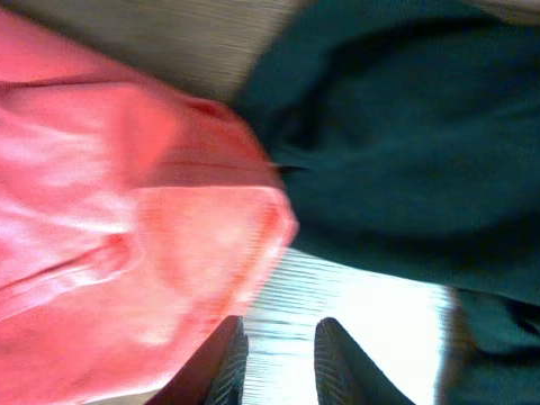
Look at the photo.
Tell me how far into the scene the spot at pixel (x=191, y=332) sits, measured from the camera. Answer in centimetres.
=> I'd say 18.8 centimetres.
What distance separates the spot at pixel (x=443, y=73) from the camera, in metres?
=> The depth is 0.144 metres.
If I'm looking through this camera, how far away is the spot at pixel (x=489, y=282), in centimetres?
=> It's 16.3 centimetres away.
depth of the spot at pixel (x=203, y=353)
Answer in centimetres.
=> That's 7.1 centimetres.
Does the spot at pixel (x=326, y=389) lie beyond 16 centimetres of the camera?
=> No
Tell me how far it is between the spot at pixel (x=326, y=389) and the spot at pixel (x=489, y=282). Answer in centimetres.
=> It comes to 12.1 centimetres.
